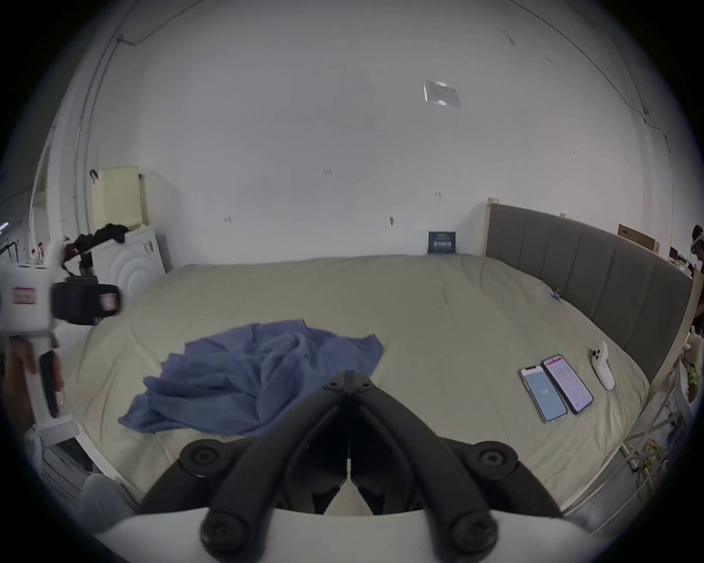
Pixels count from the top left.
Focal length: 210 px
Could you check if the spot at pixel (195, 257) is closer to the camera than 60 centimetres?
No
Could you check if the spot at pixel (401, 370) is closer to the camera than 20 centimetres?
No
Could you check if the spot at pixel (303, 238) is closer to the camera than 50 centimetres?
No
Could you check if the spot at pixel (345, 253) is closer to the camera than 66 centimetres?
No
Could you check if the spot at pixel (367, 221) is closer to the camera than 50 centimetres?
No
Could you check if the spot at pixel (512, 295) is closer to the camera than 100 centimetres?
Yes
